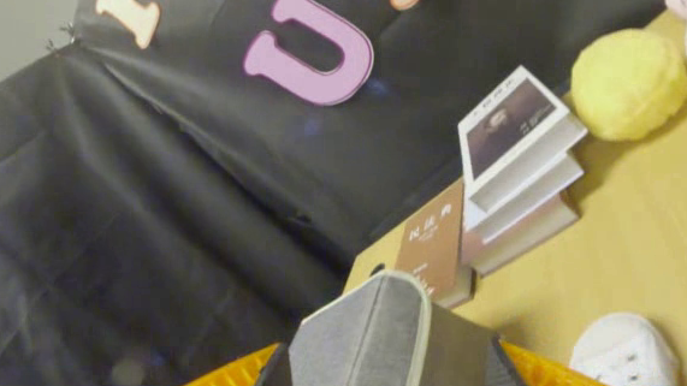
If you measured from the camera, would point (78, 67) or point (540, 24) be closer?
Point (540, 24)

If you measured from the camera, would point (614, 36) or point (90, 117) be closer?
Point (614, 36)

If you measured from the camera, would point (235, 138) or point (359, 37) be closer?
Point (359, 37)

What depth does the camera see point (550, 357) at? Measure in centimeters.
Approx. 32.9 cm

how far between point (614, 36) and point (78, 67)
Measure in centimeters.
Approx. 151.6 cm

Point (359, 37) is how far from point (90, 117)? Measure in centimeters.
Approx. 88.3 cm

